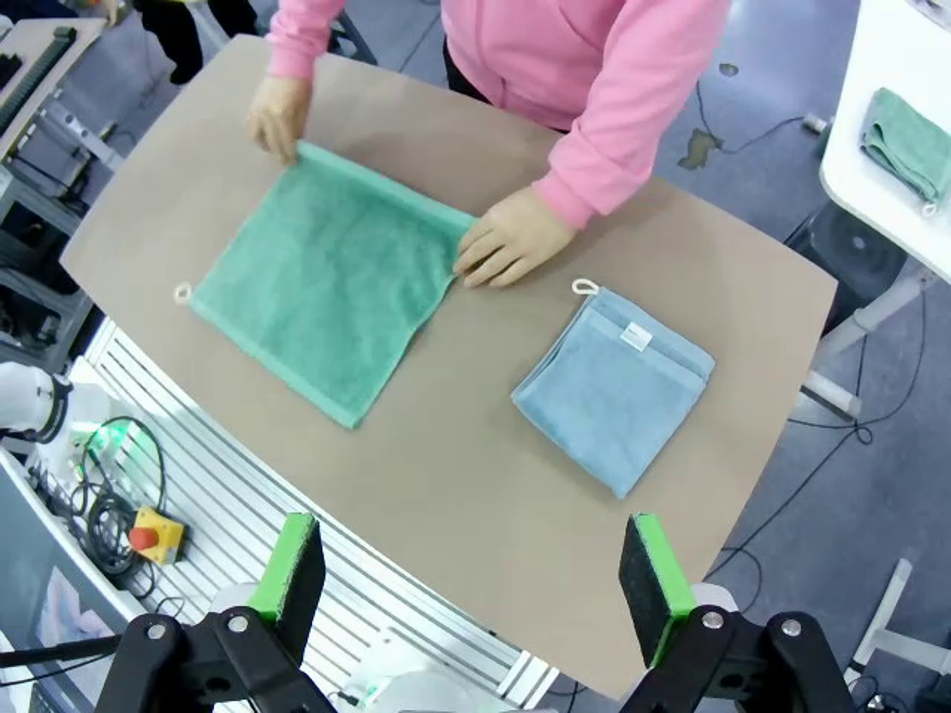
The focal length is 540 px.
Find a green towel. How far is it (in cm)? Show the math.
Pixel: (332, 275)
Opposite edges: (269, 368), (393, 182)
Apparent size = sqrt((393 - 269)^2 + (368 - 182)^2) = 224 px
Actual size: about 30.2 cm
Distance = focal length * actual size / apparent size = 540 * 30.2 / 224 = 72.8 cm
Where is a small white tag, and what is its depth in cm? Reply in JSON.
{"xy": [635, 334], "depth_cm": 60.5}
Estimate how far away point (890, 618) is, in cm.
117.3
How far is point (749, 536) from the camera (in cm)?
132.9
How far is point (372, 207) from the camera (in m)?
0.721
